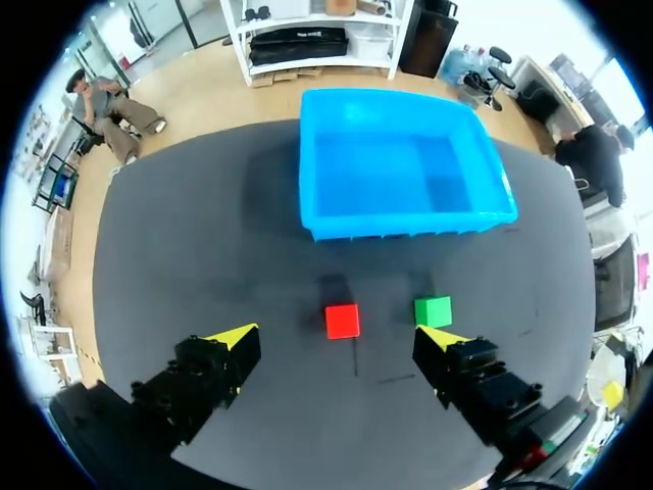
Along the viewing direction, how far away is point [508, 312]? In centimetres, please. 21.9
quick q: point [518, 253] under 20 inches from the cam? Yep.
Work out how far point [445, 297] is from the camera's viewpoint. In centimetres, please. 19.4
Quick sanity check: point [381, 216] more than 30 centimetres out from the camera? Nope.
